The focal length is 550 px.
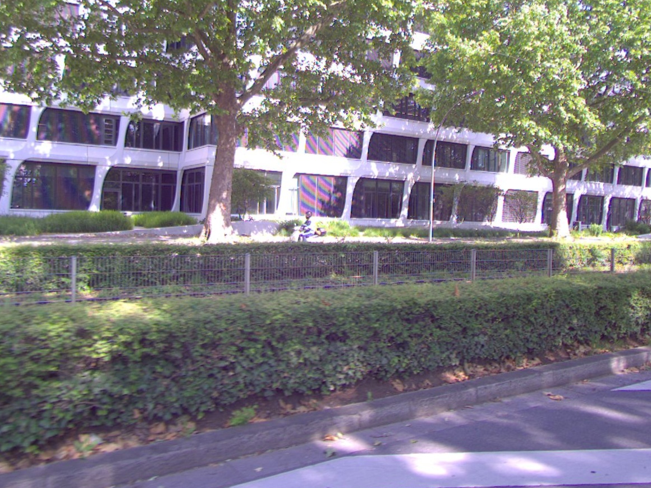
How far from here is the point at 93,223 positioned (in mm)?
27574

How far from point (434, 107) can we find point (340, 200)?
10.3m

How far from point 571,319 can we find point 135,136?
37656 mm

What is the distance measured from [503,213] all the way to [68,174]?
126 ft

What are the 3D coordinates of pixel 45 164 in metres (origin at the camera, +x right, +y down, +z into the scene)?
(-18.96, -5.19, 36.13)

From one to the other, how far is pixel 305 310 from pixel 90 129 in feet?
125

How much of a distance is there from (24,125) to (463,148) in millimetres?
35386

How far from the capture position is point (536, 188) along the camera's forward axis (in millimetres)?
55765

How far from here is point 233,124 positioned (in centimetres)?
2429

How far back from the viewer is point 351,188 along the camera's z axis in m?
43.4

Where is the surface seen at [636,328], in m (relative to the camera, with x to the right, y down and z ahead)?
(4.03, 1.05, 7.50)

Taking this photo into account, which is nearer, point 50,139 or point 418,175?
point 50,139

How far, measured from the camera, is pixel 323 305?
443cm

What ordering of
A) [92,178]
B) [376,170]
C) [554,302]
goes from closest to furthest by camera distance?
1. [554,302]
2. [92,178]
3. [376,170]

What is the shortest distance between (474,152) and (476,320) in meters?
47.7

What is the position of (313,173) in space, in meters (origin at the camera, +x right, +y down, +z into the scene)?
(-0.95, -5.14, 41.30)

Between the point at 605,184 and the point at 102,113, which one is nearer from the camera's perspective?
the point at 102,113

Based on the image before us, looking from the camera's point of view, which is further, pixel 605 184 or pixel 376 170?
pixel 605 184

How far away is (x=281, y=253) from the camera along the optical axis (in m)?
12.5

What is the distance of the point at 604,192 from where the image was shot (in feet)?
205

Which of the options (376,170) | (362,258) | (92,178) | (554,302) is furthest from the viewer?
(376,170)

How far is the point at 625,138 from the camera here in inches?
1697

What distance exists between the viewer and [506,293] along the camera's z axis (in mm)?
5787
